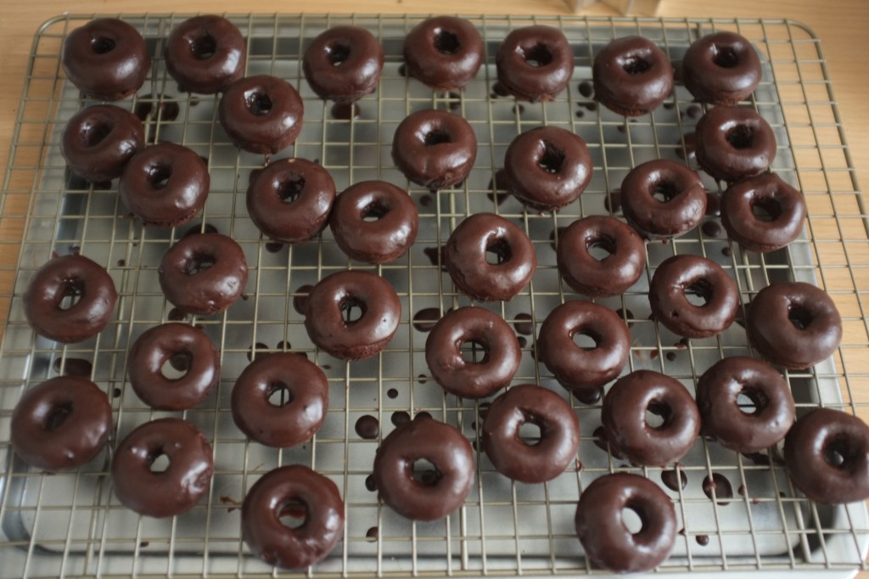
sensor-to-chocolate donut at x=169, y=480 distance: 47.7 cm
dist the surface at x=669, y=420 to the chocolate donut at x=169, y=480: 24.8 cm
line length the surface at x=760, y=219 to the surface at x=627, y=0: 16.3 cm
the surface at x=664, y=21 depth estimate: 60.6 cm
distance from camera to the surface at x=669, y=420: 50.3 cm
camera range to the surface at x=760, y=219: 55.3 cm
